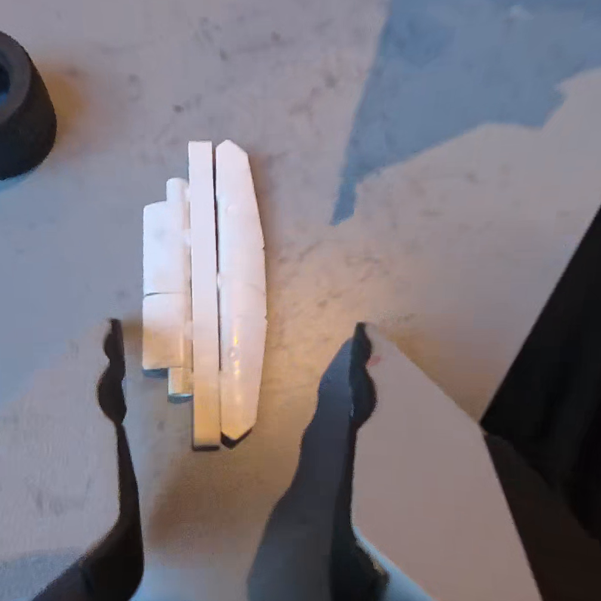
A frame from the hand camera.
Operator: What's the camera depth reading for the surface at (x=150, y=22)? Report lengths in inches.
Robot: 7.6 inches.
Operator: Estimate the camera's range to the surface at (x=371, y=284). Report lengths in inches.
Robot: 6.6 inches.
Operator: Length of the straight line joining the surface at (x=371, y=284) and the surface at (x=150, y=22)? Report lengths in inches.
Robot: 5.2 inches.
